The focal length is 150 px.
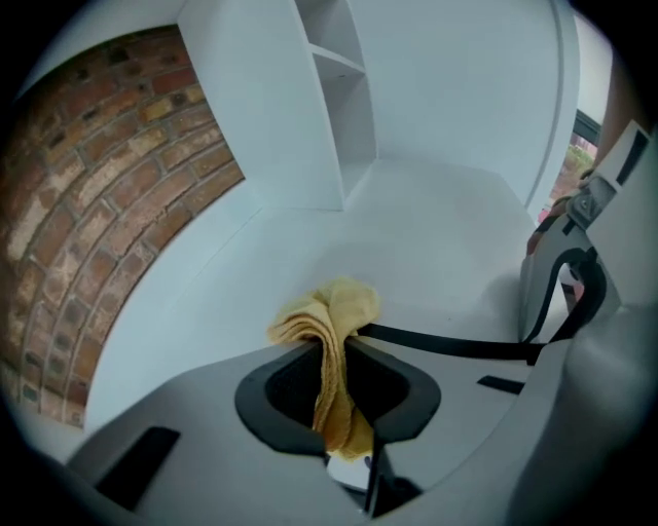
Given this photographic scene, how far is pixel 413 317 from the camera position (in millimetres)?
131

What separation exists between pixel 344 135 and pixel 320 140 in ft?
0.896

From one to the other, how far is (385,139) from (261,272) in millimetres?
486

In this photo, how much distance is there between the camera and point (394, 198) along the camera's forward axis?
0.868 ft

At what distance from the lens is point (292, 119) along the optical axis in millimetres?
176

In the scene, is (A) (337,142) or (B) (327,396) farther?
(A) (337,142)

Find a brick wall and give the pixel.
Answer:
(94,196)

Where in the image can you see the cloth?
(331, 309)

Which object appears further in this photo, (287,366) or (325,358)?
(325,358)

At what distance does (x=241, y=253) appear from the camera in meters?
0.260

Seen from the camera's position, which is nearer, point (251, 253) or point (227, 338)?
point (227, 338)

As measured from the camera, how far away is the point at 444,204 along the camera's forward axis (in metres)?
0.226

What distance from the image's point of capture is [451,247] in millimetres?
170

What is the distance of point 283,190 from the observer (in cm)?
29.6

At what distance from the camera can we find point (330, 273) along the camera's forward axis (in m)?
0.187

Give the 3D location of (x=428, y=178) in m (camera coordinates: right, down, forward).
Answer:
(0.221, -0.193, 0.296)

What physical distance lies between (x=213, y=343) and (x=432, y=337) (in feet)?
0.786

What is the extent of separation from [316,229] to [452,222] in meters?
0.216

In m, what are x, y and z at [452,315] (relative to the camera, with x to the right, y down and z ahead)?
(0.115, 0.051, 0.121)
